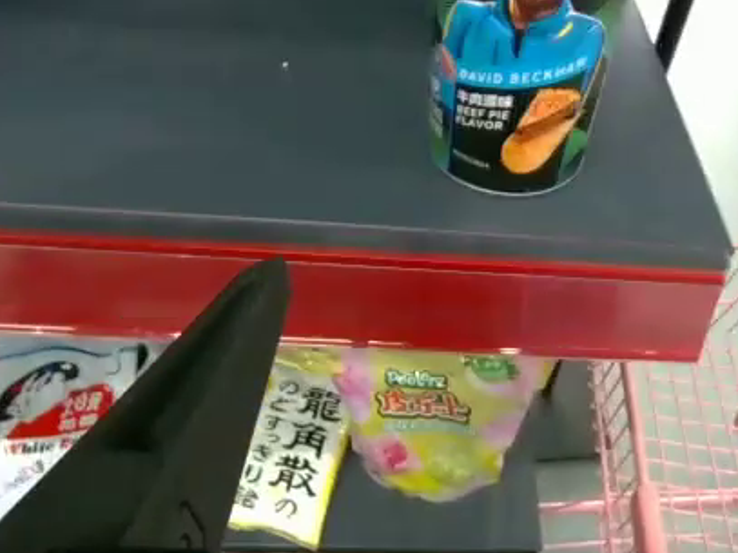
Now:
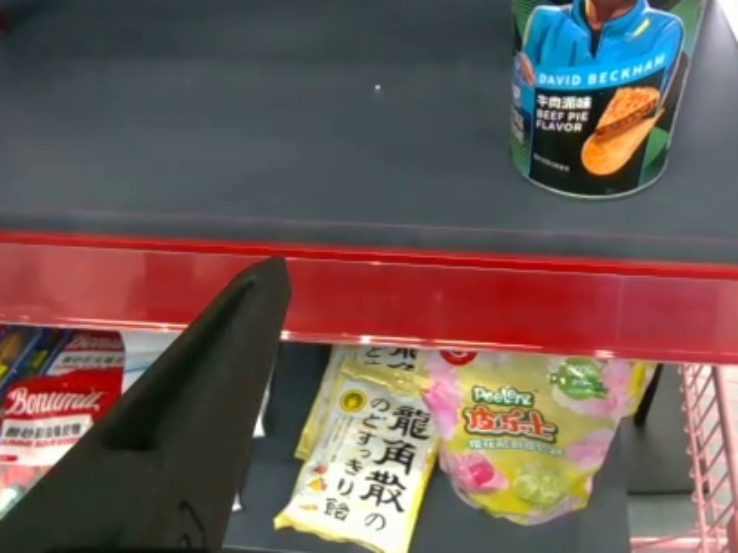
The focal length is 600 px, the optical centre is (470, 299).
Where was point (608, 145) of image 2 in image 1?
[528, 145]
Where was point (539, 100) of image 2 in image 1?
[459, 96]
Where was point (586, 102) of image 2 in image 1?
[508, 101]
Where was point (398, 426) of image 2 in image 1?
[307, 409]
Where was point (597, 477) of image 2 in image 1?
[508, 454]
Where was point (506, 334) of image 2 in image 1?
[425, 334]
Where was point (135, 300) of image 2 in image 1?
[7, 299]
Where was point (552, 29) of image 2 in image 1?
[474, 25]
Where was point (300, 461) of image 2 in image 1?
hidden
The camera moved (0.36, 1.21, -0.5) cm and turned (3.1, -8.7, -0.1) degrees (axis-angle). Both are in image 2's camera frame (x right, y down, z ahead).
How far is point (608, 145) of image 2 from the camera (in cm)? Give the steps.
In image 1: (528, 145)
Lens distortion: small
Without the rotation = (528, 145) rotated by (-3.1, 8.7, 0.1) degrees = (621, 176)
Parallax in y = 176 - 145 = 31 px
Pixels from centre = 176 - 299 = -123 px
Depth = (focal length * move down - pixels from centre * move ahead) / parallax = (600 * 1.21 - (-123) * (-0.5)) / 31 = (726 - 61.5) / 31 = 664.5 / 31 = 21.4 cm
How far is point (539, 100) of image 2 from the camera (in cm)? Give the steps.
In image 1: (459, 96)
Lens distortion: small
Without the rotation = (459, 96) rotated by (-3.1, 8.7, 0.1) degrees = (550, 130)
Parallax in y = 130 - 100 = 30 px
Pixels from centre = 130 - 299 = -169 px
Depth = (focal length * move down - pixels from centre * move ahead) / parallax = (600 * 1.21 - (-169) * (-0.5)) / 30 = (726 - 84.5) / 30 = 641.5 / 30 = 21.4 cm
